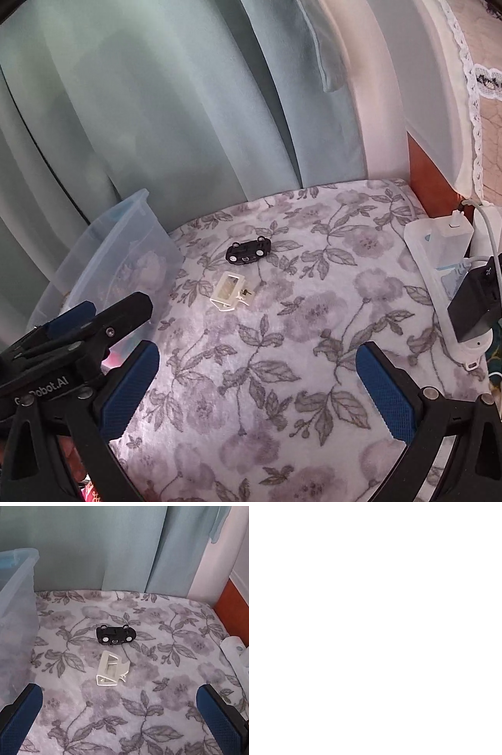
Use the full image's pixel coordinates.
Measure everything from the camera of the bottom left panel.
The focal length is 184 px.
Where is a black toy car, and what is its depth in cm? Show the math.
Location: (116, 635)
Opposite edges: (96, 635), (136, 635)
Apparent span = 136 - 96 = 40 px
Actual span ~ 7.3 cm
Distance from the camera = focal length * actual span / apparent span = 184 * 7.3 / 40 = 33.6 cm
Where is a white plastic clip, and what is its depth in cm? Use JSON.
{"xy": [111, 669], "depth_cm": 27.6}
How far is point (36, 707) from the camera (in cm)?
9.6
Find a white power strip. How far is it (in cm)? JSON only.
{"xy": [242, 666], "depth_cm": 28.9}
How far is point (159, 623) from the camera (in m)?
0.391
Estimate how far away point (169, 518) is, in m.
0.299
